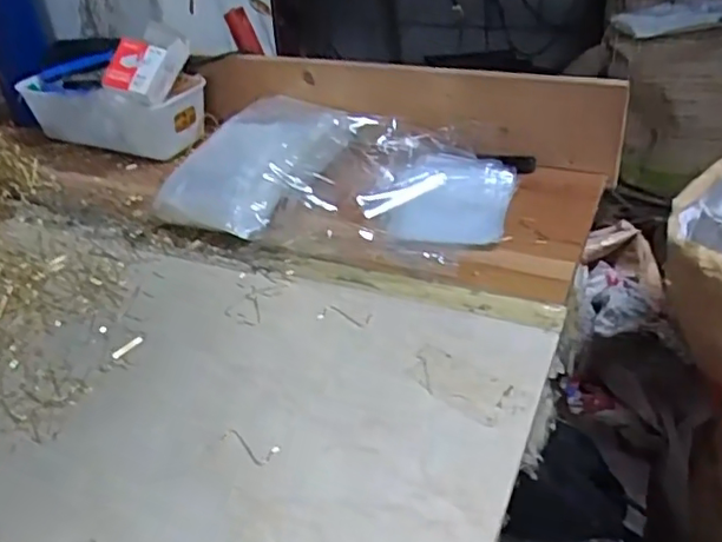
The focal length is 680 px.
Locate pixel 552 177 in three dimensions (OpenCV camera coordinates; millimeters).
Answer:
(173, -84, 610)

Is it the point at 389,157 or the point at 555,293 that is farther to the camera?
the point at 389,157

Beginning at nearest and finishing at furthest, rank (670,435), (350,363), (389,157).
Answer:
(350,363), (389,157), (670,435)

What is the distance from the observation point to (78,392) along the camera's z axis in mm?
438

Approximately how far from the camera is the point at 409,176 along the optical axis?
601 millimetres

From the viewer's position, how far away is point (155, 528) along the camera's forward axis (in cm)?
35.3

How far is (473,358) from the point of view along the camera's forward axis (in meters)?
0.432

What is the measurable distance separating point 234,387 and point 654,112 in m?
1.573

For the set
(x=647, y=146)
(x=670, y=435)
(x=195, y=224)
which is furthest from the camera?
(x=647, y=146)

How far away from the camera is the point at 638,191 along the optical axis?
1773 millimetres

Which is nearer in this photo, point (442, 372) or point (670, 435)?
point (442, 372)

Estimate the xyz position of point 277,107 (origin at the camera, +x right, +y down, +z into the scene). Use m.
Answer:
(-0.080, -0.158, 0.655)

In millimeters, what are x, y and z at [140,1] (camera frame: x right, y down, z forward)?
(-239, -293, 735)

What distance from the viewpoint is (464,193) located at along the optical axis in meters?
0.566

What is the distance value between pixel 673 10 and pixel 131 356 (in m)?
1.692

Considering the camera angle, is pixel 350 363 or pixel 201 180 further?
pixel 201 180

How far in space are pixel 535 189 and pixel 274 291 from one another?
0.249 m

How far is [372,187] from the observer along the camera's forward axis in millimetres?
592

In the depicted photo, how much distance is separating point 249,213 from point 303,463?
24.0cm

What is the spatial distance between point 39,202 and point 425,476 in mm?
476

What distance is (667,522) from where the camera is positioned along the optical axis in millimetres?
692

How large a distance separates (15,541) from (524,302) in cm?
34.0

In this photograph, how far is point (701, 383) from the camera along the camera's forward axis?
67.5 cm
